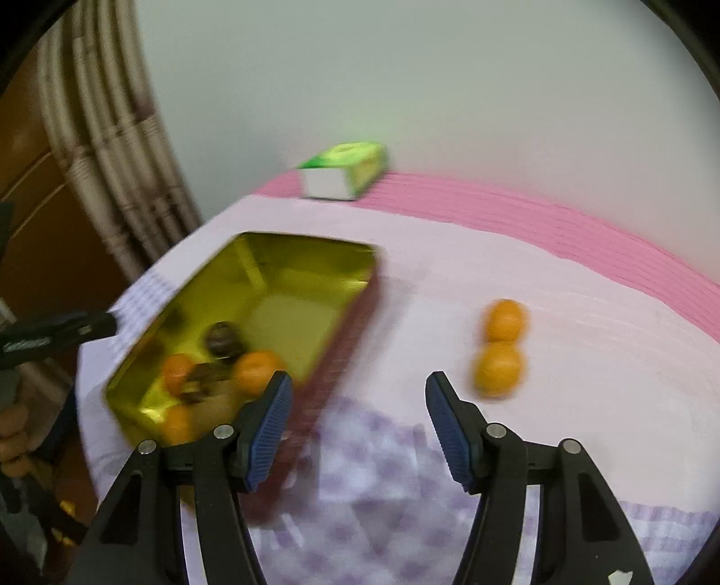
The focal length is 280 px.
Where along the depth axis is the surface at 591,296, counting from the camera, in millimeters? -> roughly 212 millimeters
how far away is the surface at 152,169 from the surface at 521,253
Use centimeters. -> roughly 119.8 centimeters
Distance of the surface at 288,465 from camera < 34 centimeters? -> yep
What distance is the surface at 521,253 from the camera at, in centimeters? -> roughly 26.8 centimeters
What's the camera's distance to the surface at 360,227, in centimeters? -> roughly 34.3 centimeters
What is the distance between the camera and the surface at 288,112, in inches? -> roughly 18.5 inches
